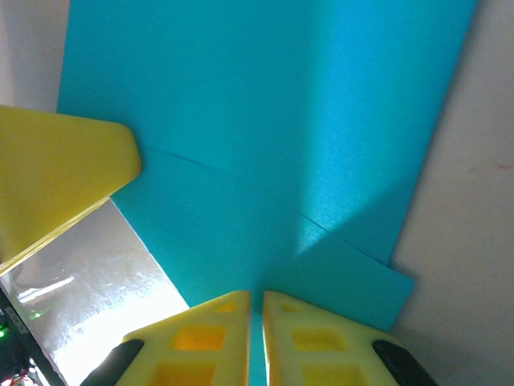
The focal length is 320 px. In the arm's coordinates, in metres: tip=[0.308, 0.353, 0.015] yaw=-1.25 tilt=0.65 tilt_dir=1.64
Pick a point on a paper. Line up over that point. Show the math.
Paper: at (265, 121)
Where the gripper would land: (263, 302)
Offset right in the image ≈ 0.001 m
Offset up in the image ≈ 0.053 m
Image right, in the arm's axes = (cos(yaw), sin(yaw)) = (cos(-1.25), sin(-1.25)) = (0.315, -0.949)
Image up, in the arm's axes = (-sin(yaw), cos(yaw)) = (0.949, 0.315)
Move = offset right × image right + offset up × image up = 0.001 × (0.315, -0.949) + 0.053 × (0.949, 0.315) = (0.051, 0.016) m
New position = tip + move = (0.308, 0.353) + (0.051, 0.016) = (0.359, 0.369) m
Length of the move = √(0.051² + 0.016²) = 0.053 m
Lined up to begin with (within 0.02 m)? 0.053 ≥ 0.02, so no
